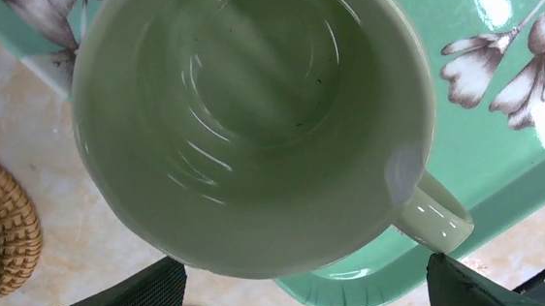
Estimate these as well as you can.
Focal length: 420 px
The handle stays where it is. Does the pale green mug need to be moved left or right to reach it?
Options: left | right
right
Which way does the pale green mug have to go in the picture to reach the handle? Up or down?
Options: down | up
down
